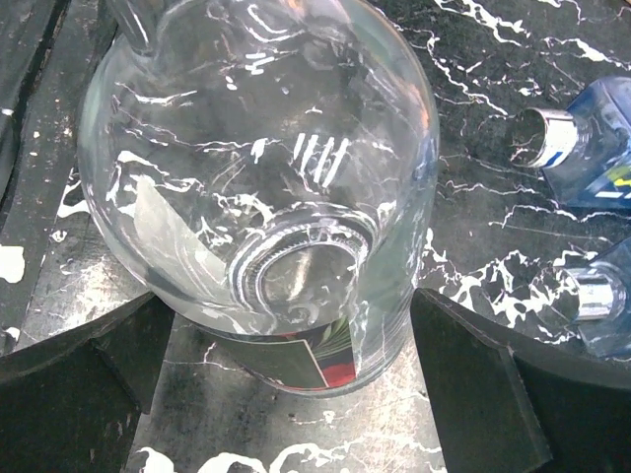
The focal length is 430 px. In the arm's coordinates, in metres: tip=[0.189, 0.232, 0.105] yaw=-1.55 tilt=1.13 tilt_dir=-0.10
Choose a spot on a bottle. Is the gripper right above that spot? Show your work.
Bottle: at (619, 150)
Where the gripper would land: (248, 313)
Offset right in the image ~ 0.189 m
Offset up in the image ~ 0.084 m
Image right, in the arm's axes = (cos(yaw), sin(yaw)) = (cos(-1.55), sin(-1.55)) = (0.021, -1.000)
Image up, in the arm's axes = (-sin(yaw), cos(yaw)) = (1.000, 0.021)
Move = offset right * image right + offset up * image up = 0.189 * (0.021, -1.000) + 0.084 * (1.000, 0.021) = (0.088, -0.187) m
Goal = tip + move = (0.189, 0.232) + (0.088, -0.187) = (0.277, 0.045) m
Distance to move = sqrt(0.088**2 + (-0.187)**2) = 0.207 m
Lined up (within 0.02 m)? 0.207 >= 0.02, so no
